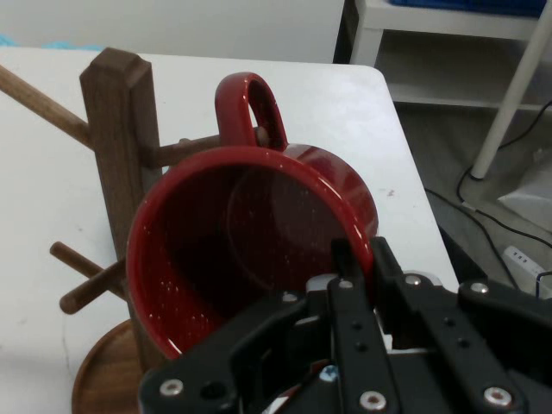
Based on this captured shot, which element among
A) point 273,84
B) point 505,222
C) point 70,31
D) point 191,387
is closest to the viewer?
point 191,387

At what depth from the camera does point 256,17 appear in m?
1.193

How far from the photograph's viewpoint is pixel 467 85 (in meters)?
1.519

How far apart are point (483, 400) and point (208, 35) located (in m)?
1.203

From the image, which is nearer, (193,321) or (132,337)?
(193,321)

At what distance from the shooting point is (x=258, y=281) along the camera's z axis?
256 mm

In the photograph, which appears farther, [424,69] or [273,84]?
[424,69]

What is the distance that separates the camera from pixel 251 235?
0.828 feet

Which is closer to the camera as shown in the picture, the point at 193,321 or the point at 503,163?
the point at 193,321

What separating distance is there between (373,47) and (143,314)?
47.54 inches

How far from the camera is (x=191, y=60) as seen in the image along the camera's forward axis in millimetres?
793

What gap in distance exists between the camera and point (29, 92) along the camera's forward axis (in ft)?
0.724

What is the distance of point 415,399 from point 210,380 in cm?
4.1

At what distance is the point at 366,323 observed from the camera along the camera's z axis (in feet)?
0.402

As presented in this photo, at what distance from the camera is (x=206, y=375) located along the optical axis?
0.110 meters

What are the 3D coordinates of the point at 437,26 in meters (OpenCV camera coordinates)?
(0.383, -0.430, 1.254)

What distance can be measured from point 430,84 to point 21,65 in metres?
1.114

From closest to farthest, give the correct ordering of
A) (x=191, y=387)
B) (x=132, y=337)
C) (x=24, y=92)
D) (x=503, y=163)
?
(x=191, y=387) < (x=24, y=92) < (x=132, y=337) < (x=503, y=163)

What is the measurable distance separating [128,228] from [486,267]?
1.253 m

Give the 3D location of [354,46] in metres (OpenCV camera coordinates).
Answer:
(0.195, -0.401, 1.310)

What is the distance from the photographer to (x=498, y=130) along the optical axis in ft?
4.725

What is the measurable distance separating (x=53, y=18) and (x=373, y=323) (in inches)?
46.12

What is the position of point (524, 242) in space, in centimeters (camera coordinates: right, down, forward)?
(66.6, 9.8, 141.4)
